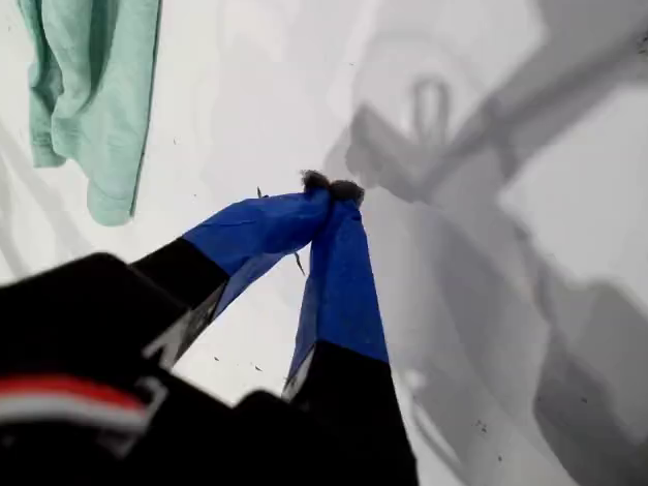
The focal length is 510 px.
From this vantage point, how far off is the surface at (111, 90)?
Close to 21.2 cm.
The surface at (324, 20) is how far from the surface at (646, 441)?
Best guess: 14.2 cm.
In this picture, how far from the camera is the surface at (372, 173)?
That's 15.4 cm.
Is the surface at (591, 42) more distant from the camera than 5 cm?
yes
